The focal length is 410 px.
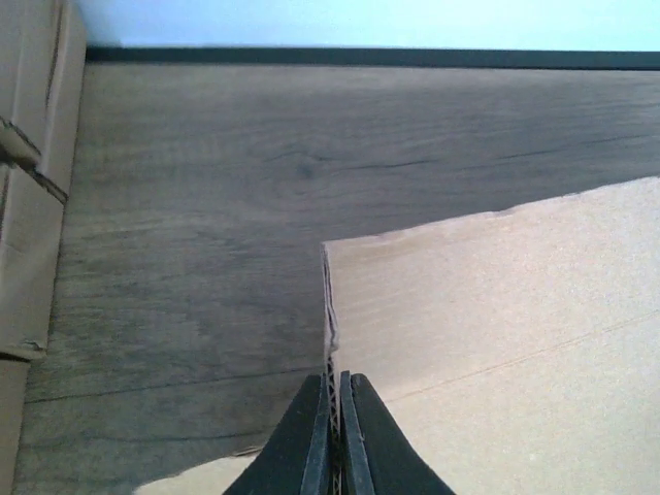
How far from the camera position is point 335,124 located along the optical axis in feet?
1.010

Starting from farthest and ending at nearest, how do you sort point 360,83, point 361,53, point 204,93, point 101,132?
point 361,53
point 360,83
point 204,93
point 101,132

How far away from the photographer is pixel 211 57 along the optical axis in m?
0.319

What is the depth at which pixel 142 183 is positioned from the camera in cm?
27.2

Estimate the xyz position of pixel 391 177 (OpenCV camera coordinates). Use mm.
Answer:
(42, -54, 301)

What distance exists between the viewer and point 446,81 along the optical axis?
0.335 m

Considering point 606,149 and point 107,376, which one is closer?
point 107,376

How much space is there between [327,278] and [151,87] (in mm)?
193

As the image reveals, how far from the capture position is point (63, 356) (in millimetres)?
233

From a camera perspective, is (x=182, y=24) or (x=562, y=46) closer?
(x=182, y=24)

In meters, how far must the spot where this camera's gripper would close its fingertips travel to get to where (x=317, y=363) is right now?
0.162

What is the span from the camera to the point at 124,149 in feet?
0.910

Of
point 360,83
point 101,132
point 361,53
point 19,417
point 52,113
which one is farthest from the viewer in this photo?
point 361,53

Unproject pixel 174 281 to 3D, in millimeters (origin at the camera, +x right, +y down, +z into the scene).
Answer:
(-101, 19, 256)

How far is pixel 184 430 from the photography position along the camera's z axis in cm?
23.1

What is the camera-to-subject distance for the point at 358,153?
30.3cm

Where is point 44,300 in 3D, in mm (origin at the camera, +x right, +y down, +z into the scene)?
(-167, 29, 231)

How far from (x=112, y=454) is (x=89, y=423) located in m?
0.022

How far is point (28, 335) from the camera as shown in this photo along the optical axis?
0.703 ft

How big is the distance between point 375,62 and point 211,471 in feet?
1.063

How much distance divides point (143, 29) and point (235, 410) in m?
0.289

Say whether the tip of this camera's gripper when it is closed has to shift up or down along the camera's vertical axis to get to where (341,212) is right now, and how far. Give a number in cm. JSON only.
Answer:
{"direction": "up", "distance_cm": 6.2}

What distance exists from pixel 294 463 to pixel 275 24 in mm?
339

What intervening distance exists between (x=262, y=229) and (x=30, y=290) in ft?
0.442

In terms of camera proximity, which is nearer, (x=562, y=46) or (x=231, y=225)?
(x=231, y=225)

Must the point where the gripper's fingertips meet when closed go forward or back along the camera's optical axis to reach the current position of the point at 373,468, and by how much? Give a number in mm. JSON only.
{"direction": "back", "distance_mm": 41}

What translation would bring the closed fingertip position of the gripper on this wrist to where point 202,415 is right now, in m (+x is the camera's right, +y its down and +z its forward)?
(-0.078, 0.061, 0.140)
